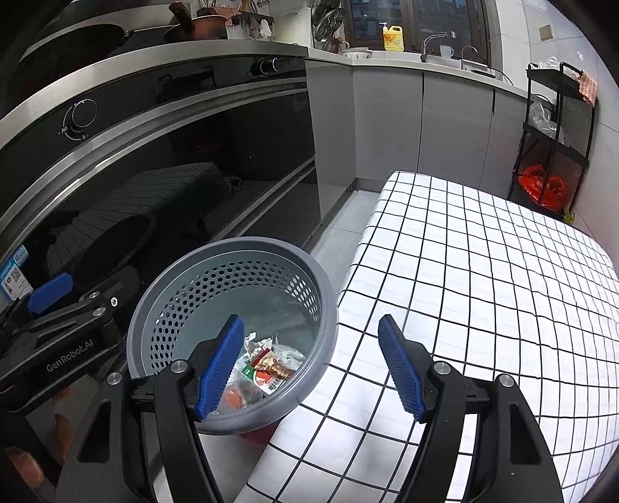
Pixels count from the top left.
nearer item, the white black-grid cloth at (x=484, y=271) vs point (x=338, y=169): The white black-grid cloth at (x=484, y=271)
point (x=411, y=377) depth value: 7cm
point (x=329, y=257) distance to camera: 97cm
